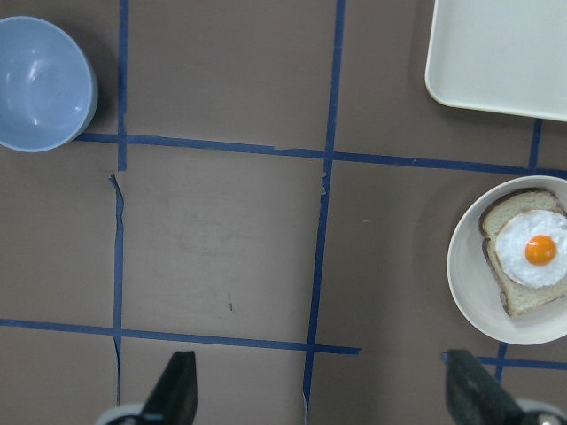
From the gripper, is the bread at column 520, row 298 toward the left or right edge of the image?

Right.

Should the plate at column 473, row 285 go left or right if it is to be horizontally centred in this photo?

Left.

